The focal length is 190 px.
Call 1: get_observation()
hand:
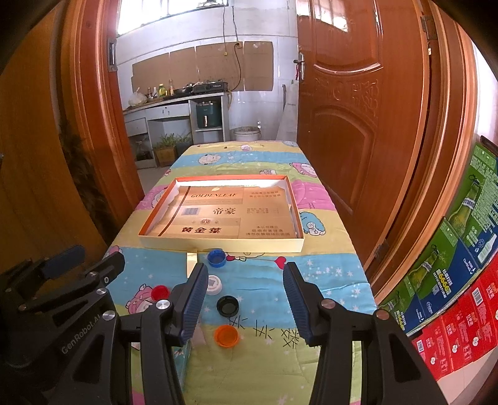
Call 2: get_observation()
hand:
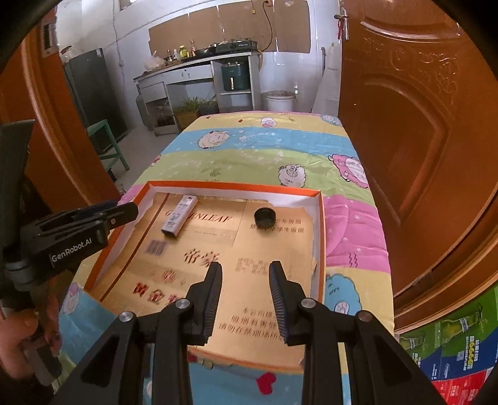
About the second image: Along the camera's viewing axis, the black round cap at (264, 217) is 26 cm out.
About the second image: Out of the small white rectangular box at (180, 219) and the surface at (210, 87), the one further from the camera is the surface at (210, 87).
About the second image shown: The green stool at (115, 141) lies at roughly 126 cm from the camera.
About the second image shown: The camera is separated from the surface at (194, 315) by 7 cm.
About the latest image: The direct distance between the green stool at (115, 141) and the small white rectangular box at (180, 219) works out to 157 cm.
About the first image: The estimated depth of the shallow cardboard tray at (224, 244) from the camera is 31 cm.
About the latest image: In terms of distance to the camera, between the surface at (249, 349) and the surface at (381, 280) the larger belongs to the surface at (381, 280).
